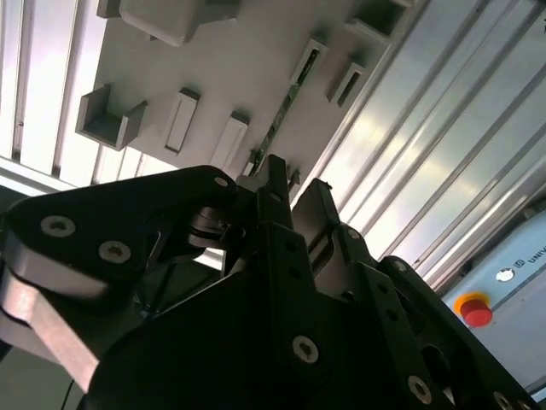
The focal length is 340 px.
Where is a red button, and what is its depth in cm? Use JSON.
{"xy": [476, 315], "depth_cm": 35.1}
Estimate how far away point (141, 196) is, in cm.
9.1
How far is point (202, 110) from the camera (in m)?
0.296
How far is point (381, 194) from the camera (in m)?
0.341
